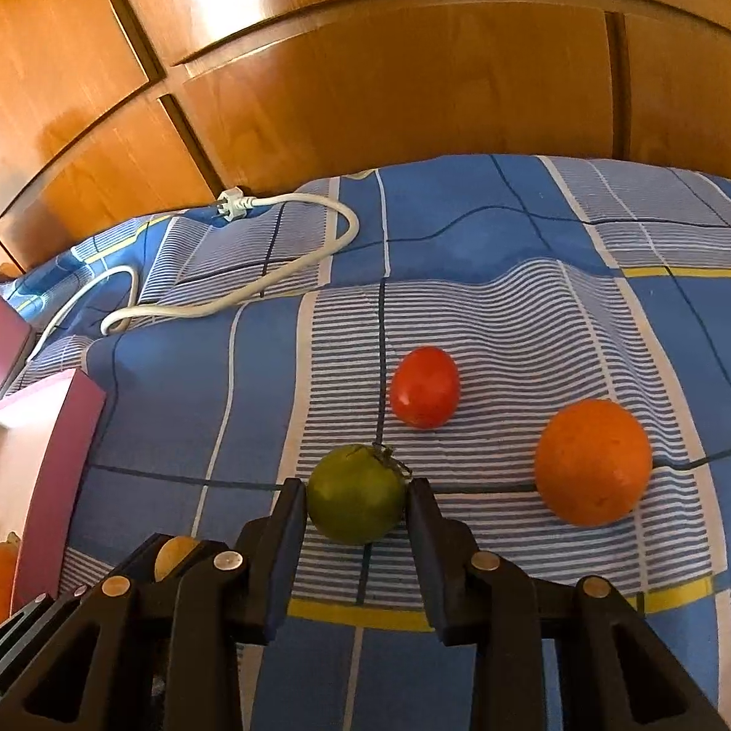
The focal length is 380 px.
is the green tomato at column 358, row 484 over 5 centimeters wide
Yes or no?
no

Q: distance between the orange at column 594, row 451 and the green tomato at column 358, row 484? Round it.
7 centimeters

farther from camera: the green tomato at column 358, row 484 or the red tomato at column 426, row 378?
the red tomato

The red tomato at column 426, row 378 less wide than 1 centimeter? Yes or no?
no

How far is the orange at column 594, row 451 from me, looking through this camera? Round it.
9 centimeters

